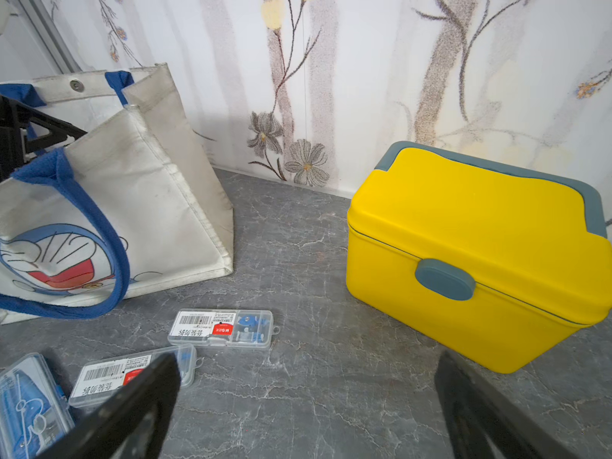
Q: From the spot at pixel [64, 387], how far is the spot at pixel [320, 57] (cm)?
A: 53.1 cm
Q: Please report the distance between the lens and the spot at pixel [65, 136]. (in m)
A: 0.243 m
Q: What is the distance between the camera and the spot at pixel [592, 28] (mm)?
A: 274 mm
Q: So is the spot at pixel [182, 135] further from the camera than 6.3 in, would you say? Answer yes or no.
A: Yes
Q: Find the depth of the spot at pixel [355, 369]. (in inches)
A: 11.7 in
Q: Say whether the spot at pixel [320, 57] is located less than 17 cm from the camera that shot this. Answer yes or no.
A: No
